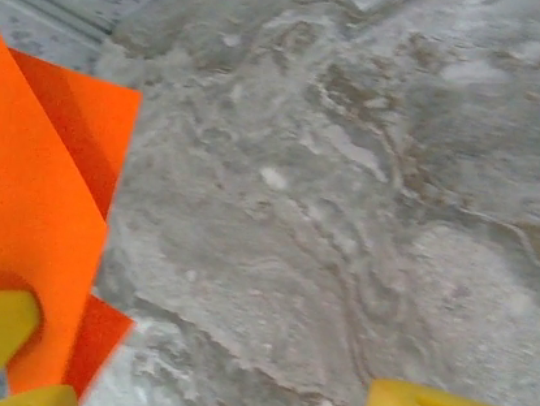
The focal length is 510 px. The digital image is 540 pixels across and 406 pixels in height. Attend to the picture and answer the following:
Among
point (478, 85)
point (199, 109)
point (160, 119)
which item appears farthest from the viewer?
point (160, 119)

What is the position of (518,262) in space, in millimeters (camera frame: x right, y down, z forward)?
(120, 29, 259)

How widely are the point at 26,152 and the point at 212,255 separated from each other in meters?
0.24

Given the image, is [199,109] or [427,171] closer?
[427,171]

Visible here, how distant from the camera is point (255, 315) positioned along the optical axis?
0.37 m

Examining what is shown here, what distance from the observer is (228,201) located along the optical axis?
431mm

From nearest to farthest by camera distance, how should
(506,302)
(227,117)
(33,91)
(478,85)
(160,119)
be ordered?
1. (33,91)
2. (506,302)
3. (478,85)
4. (227,117)
5. (160,119)

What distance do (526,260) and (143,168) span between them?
40.2cm

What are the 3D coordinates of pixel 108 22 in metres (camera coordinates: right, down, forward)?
(-0.250, -0.279, 0.769)

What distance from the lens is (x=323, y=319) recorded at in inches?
12.90

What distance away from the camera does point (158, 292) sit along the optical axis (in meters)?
0.47

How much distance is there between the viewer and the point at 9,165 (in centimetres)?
19.7

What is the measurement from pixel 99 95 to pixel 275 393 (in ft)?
0.75

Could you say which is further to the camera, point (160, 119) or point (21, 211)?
point (160, 119)

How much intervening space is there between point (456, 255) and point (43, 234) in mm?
209

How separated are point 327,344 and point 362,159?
0.401 ft

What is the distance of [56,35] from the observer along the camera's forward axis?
0.75 m

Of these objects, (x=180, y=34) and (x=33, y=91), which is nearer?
(x=33, y=91)

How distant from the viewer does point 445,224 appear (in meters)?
0.29

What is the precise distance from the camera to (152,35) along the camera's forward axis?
643mm

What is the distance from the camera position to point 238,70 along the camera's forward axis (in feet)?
1.57

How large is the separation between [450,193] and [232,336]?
0.19 m

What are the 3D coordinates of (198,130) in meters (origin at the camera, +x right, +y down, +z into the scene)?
(-0.071, -0.071, 0.497)
